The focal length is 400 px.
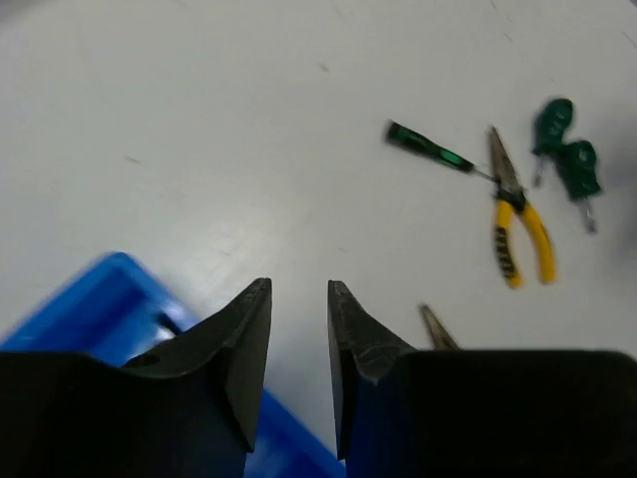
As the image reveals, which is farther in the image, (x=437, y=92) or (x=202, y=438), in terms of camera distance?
(x=437, y=92)

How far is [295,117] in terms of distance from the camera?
391 mm

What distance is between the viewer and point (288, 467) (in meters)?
0.303

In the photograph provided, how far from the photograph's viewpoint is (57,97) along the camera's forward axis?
13.94 inches

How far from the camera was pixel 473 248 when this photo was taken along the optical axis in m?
0.389

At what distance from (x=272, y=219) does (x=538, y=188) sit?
282mm

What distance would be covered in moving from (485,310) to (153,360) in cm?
35.7

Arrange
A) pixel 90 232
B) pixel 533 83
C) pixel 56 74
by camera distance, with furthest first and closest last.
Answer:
pixel 533 83 → pixel 56 74 → pixel 90 232

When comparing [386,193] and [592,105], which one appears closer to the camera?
[386,193]

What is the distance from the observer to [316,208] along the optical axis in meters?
0.370

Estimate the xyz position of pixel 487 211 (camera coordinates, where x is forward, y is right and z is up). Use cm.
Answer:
(40.2, 16.9, 2.8)

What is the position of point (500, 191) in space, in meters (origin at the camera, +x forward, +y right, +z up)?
(0.408, 0.185, 0.048)

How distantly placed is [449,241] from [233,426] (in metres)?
0.337

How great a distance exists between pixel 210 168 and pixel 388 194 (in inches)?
6.65

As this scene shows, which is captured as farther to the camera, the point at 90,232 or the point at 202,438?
the point at 90,232

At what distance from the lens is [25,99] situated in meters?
0.348

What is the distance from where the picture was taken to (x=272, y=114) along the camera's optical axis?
1.272 feet

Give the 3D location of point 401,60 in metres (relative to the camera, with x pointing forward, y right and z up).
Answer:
(0.432, 0.090, 0.193)

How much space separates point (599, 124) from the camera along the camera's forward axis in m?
0.458

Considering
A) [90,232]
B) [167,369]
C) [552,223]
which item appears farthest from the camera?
[552,223]

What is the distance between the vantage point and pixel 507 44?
46.5 centimetres

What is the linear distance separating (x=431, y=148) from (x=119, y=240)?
0.300 meters

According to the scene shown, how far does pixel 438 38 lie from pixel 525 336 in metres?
0.331
